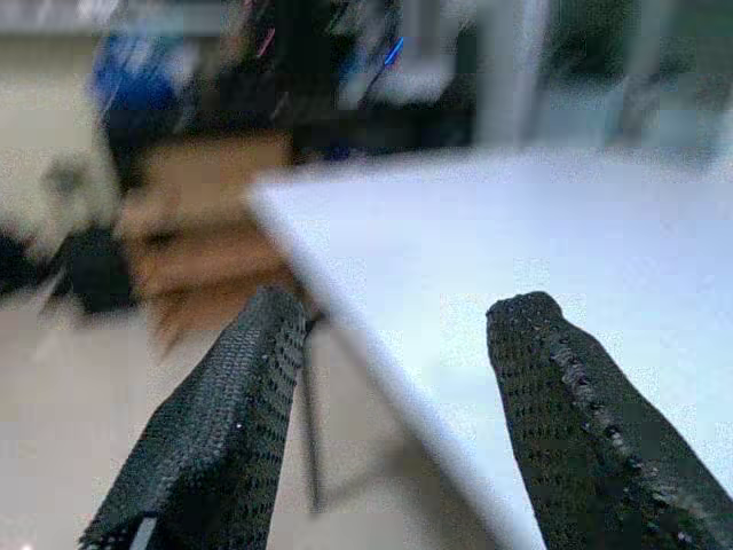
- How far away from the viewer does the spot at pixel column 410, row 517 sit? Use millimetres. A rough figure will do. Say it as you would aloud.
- Nine hundred twenty-eight millimetres.
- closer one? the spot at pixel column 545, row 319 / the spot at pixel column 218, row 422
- The spot at pixel column 218, row 422.
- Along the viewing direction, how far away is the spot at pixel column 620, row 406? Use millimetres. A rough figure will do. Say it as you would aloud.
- Sixty-four millimetres.
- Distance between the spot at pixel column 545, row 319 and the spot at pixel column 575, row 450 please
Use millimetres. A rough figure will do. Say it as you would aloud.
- Twenty-four millimetres.
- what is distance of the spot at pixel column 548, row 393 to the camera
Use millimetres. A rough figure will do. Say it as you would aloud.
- Seventy-five millimetres.
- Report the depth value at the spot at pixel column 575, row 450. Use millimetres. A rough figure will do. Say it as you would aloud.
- Sixty-seven millimetres.
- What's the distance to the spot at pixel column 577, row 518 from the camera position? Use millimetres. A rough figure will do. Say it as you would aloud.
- Sixty-seven millimetres.
